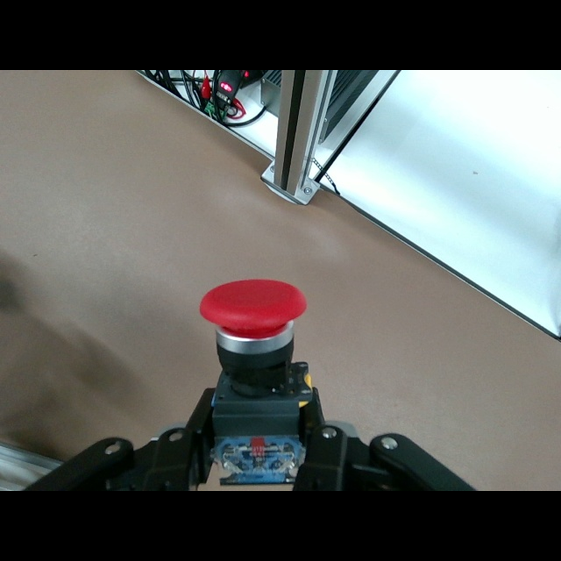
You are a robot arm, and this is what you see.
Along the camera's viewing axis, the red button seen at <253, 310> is 12.3 cm out.
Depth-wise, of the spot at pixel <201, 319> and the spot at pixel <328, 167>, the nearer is the spot at pixel <201, 319>.
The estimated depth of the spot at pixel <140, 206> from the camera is 48.6 cm.
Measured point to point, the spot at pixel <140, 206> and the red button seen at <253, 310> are 42.8 cm apart.
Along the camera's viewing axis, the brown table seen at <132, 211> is 48.4 cm out.
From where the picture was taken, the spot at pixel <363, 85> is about 55.6 cm away.
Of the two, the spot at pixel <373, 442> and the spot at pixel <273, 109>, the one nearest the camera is the spot at pixel <373, 442>.
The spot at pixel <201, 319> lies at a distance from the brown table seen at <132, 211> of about 18.7 cm.
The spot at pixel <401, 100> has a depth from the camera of 56.1 cm.
